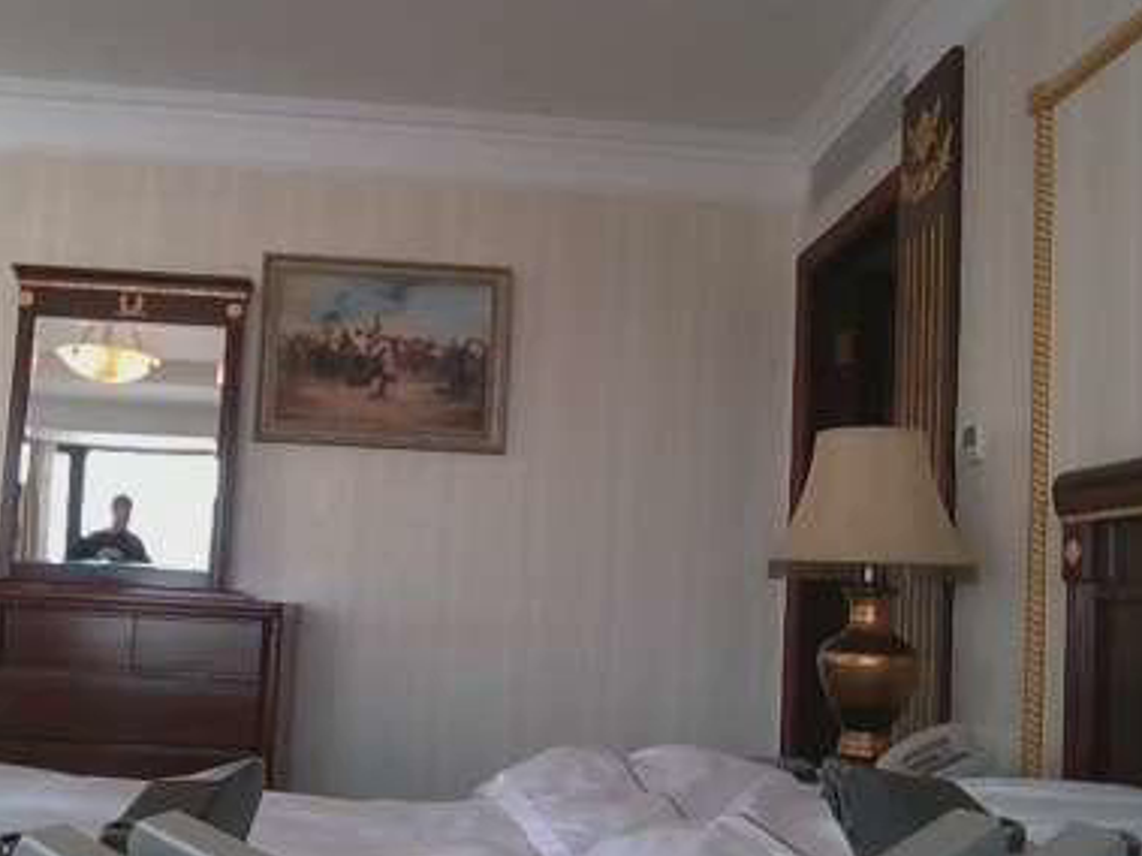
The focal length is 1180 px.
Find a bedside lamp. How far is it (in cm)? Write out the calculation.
Pixel: (869, 516)
Edges: (824, 688), (917, 433)
Span in pixels = sqrt((917 - 824)^2 + (688 - 433)^2) = 271 px
Physical span ≈ 57.1 cm
Depth = focal length * physical span / span in pixels = 1180 * 57.1 / 271 = 248.6 cm
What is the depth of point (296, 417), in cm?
371.9
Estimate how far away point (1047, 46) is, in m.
2.333
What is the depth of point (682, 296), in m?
3.834
